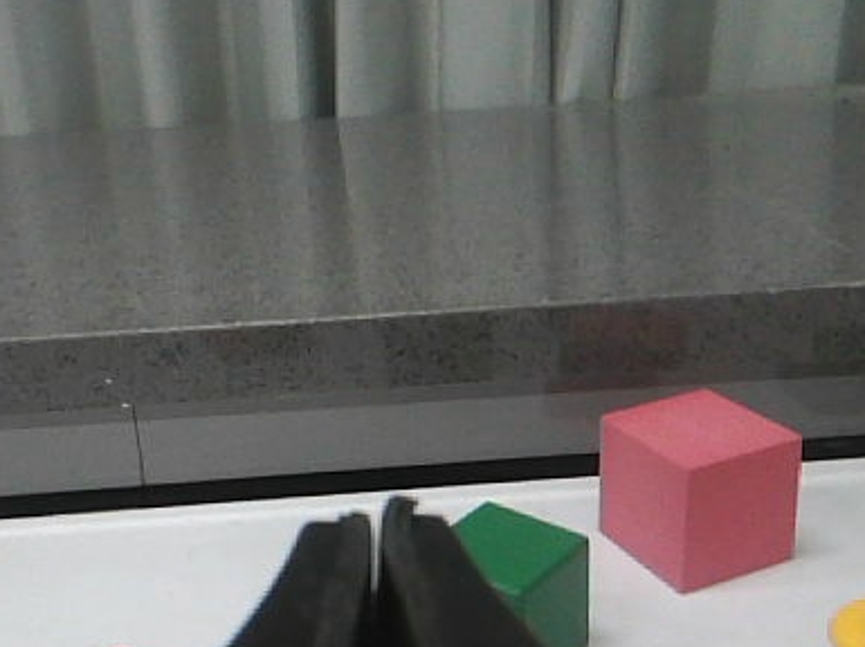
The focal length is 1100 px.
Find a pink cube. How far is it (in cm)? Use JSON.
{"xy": [697, 472], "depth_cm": 44.8}
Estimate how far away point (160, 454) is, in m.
0.57
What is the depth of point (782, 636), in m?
0.44
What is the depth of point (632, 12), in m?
1.12
